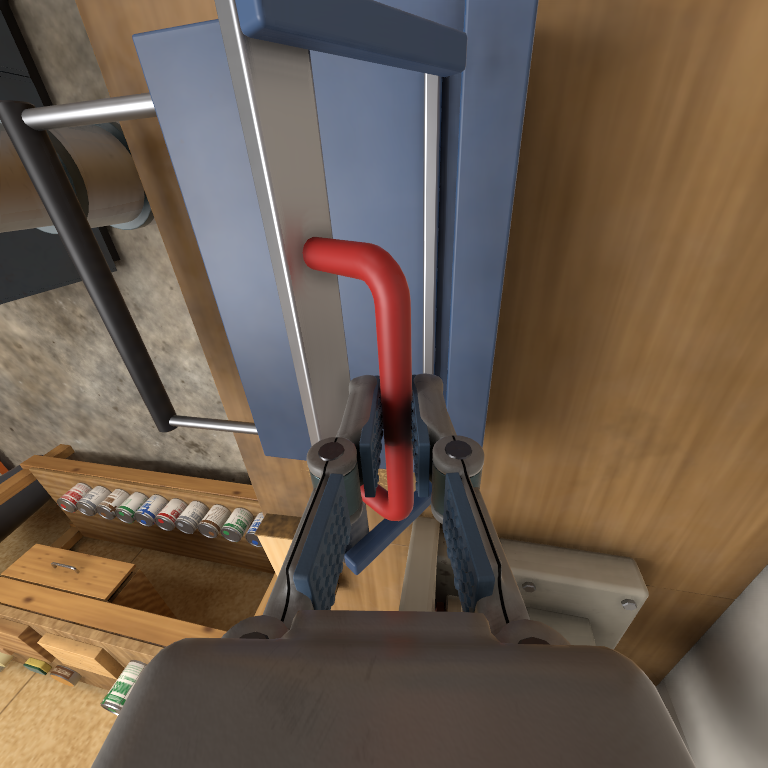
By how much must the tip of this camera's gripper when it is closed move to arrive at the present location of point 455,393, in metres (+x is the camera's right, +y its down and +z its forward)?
(0.047, -0.007, 0.110)

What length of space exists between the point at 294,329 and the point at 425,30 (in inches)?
4.51

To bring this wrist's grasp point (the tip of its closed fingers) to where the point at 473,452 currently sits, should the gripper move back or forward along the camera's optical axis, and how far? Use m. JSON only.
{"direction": "back", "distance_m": 0.037}

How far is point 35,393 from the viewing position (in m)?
1.986

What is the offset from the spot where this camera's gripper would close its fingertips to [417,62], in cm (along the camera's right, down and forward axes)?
(0.7, -13.0, -1.2)

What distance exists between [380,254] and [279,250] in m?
0.041

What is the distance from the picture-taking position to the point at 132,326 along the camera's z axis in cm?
31.7

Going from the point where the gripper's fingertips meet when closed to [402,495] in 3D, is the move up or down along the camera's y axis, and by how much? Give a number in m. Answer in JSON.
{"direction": "down", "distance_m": 0.036}

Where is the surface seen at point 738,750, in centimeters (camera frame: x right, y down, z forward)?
(43.2, 44.6, 41.7)

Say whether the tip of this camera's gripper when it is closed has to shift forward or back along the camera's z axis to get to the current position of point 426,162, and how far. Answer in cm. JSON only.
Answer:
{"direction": "forward", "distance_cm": 5.4}

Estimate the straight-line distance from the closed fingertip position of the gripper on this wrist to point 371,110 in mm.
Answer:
172

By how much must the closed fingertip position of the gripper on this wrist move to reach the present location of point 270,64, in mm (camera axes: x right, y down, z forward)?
(-38, -107, -36)

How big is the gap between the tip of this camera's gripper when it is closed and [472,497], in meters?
0.054

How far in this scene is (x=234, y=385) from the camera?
0.424 metres

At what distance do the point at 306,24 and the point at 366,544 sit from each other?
0.238 m

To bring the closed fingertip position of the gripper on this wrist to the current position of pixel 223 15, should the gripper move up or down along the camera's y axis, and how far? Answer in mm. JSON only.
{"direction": "up", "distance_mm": 115}

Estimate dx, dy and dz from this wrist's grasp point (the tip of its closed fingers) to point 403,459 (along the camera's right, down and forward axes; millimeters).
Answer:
(3, 17, 5)

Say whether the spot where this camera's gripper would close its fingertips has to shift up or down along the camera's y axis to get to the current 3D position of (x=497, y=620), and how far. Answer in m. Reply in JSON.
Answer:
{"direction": "down", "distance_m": 0.034}

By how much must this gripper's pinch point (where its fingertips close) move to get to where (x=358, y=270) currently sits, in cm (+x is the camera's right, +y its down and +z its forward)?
(-1.3, -5.0, -2.6)

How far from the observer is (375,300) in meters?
0.110
